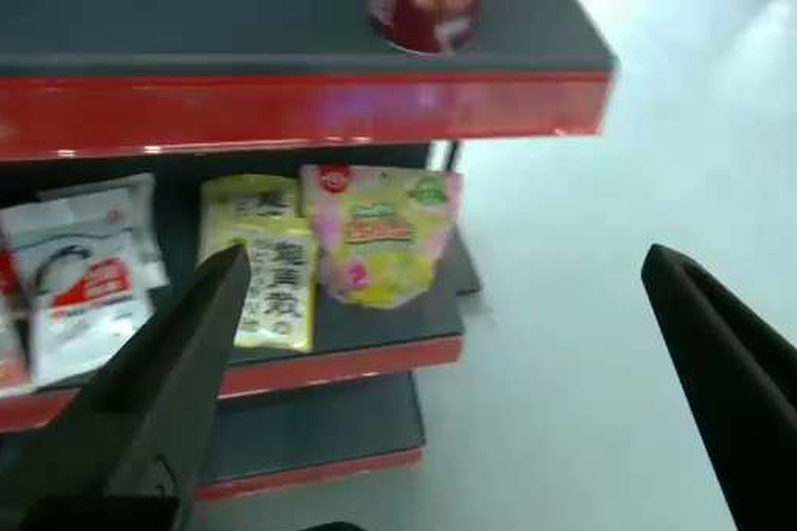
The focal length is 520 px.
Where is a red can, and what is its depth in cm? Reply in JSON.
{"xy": [425, 25], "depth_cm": 29.1}
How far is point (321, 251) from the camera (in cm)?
63.2
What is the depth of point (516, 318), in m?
1.363
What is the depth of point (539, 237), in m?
1.507
